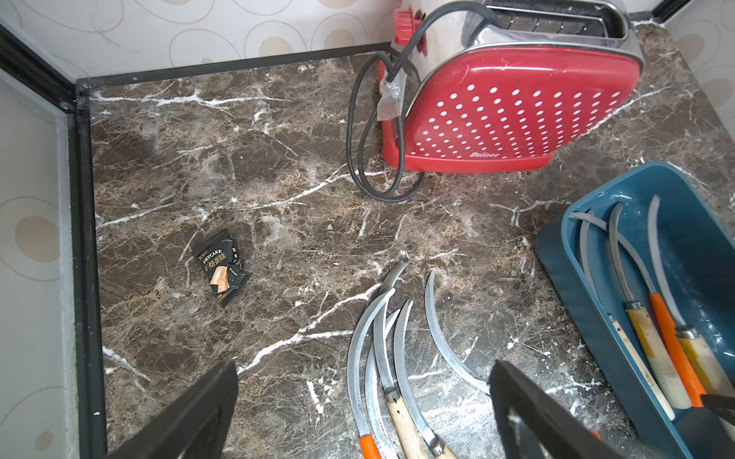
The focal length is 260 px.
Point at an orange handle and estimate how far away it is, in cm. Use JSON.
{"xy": [664, 318], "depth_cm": 38.5}
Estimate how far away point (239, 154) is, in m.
0.38
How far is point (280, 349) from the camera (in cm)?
32.6
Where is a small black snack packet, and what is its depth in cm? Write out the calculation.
Pixel: (218, 257)
Edge pixels: (208, 240), (237, 292)
Apparent span = √((237 − 208)² + (292 − 240)²) = 60 px
True span ≈ 7.6 cm
Distance = focal length × true span ÷ apparent span = 260 × 7.6 ÷ 60 = 32.9 cm
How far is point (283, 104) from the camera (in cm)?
40.7
